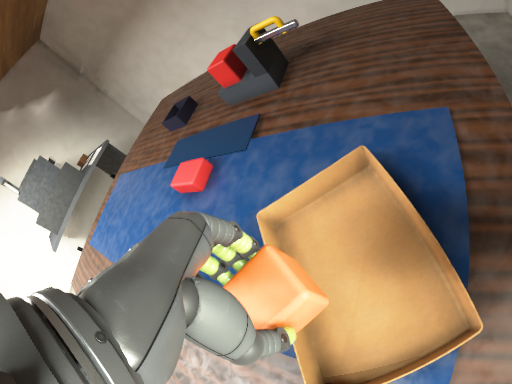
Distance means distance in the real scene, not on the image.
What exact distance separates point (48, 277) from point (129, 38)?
14.350 ft

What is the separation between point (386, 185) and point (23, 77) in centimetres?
560.5

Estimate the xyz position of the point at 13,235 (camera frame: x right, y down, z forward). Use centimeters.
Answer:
(-427.4, 76.7, 267.5)

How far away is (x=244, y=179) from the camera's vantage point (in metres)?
0.589

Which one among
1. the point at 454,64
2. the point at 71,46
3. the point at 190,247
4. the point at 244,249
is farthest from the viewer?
the point at 71,46

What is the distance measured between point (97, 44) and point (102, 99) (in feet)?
4.678

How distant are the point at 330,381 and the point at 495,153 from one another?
0.445 meters

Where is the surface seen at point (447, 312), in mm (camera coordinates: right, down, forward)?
(247, 155, 215)

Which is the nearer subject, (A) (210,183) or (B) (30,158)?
(A) (210,183)

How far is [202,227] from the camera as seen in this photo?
0.423ft

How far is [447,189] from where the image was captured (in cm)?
29.2

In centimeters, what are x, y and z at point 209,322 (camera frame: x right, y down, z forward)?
(-1.9, 5.2, 8.6)

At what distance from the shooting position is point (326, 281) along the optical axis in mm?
345

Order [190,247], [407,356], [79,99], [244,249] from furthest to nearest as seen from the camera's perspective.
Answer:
[79,99] → [407,356] → [244,249] → [190,247]

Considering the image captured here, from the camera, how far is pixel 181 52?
2904 mm

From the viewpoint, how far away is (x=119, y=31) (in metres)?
2.648

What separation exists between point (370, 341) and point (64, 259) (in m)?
5.053

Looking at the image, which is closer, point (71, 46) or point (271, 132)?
point (271, 132)

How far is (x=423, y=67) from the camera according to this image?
429 millimetres

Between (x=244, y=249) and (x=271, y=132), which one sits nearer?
(x=244, y=249)

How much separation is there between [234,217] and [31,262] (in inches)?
189.52

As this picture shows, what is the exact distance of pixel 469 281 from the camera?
221mm

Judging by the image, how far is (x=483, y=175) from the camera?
0.867ft
